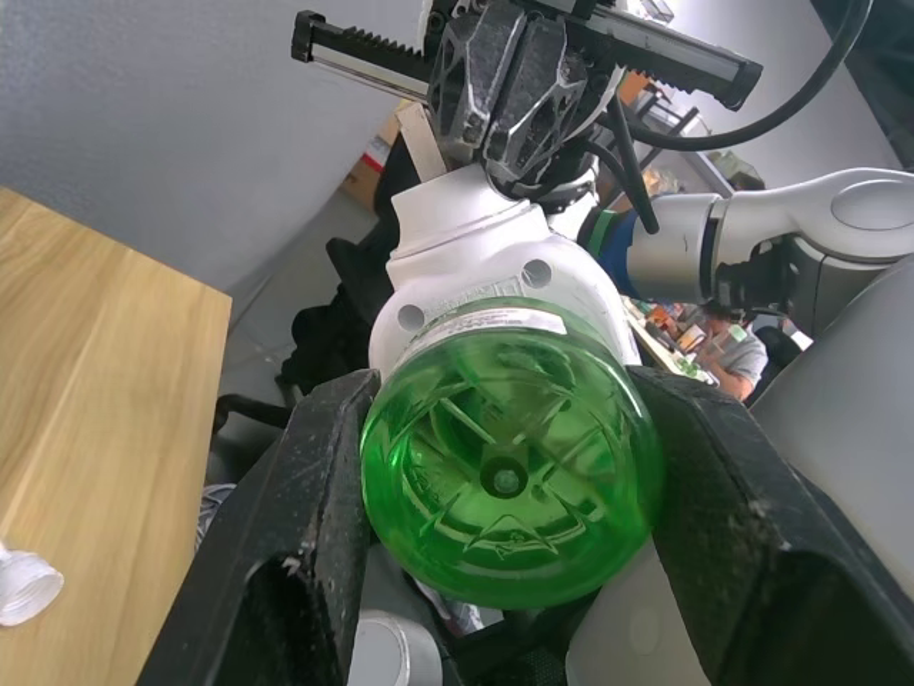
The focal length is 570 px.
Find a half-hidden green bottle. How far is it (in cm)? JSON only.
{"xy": [511, 465], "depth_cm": 8.4}
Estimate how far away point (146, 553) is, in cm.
32.9
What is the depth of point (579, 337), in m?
0.08
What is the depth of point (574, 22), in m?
0.12
